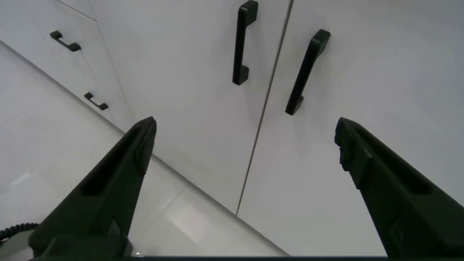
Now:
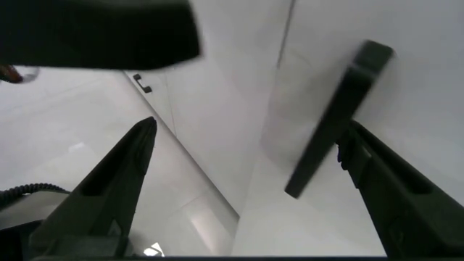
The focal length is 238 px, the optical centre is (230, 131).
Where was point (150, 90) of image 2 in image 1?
[106, 106]
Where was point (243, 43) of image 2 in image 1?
[202, 63]
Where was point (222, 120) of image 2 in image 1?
[192, 125]
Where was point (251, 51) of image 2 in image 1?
[211, 69]
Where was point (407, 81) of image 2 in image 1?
[325, 86]
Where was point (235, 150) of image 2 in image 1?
[207, 148]
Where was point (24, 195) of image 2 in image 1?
[2, 241]
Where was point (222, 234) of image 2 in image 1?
[208, 223]
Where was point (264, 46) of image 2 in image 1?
[221, 65]
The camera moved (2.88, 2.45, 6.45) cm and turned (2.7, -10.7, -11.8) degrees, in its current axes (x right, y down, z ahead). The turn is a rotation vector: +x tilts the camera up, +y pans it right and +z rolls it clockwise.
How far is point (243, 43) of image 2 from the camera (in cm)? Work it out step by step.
Same point in image 1: (202, 63)
Lens distortion: small
Without the rotation = (202, 63) rotated by (-2.7, 10.7, 11.8) degrees = (260, 75)
Shift in y = 75 − 43 = 32 px
Pixels from centre = 75 − 131 = -56 px
Depth = (focal length × move down − pixels from centre × move ahead) / shift = (238 × 2.45 − (-56) × 6.45) / 32 = (583.1 − (-361.2)) / 32 = 944.3 / 32 = 29.5 cm
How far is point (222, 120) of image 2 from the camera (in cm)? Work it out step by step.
Same point in image 1: (192, 125)
Lens distortion: small
Without the rotation = (192, 125) rotated by (-2.7, 10.7, 11.8) degrees = (237, 133)
Shift in x = 237 − 222 = 15 px
Pixels from centre = 237 − 230 = 7 px
Depth = (focal length × move right − pixels from centre × move ahead) / shift = (238 × 2.88 − 7 × 6.45) / 15 = (685.44 − 45.15) / 15 = 640.29 / 15 = 42.7 cm
